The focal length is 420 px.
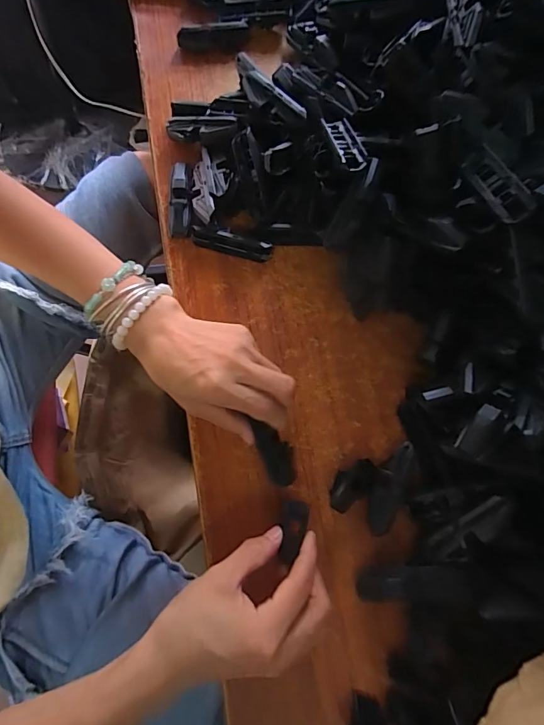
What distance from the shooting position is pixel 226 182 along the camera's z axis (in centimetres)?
36.1

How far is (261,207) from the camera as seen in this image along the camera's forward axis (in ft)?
1.190

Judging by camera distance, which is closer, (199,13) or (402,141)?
(402,141)

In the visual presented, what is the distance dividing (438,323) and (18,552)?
42.0 cm

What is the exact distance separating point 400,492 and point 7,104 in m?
1.223

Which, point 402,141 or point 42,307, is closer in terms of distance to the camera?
point 402,141

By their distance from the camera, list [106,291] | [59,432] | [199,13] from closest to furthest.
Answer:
[106,291], [199,13], [59,432]

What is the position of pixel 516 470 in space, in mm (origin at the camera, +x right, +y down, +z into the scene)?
(167, 73, 312)

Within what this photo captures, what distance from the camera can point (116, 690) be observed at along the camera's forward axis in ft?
0.882

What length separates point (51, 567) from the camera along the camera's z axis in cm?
39.7

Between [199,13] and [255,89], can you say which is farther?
[199,13]

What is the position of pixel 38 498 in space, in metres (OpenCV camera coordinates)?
(-0.249, 0.143, 0.446)

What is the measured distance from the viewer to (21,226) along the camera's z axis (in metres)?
0.290

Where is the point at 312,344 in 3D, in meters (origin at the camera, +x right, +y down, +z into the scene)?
(0.034, -0.017, 0.372)

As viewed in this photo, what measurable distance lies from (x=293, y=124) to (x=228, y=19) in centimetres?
17.1

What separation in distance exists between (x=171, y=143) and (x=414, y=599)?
43.5 centimetres

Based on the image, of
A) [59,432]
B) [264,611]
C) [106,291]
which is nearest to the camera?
[264,611]

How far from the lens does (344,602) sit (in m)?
0.336

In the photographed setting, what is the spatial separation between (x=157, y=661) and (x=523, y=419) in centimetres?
26.7

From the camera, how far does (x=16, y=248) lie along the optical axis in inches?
11.82

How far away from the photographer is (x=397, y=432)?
36.5 cm

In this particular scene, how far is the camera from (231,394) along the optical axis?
0.291 m

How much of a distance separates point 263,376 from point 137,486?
16.72 inches
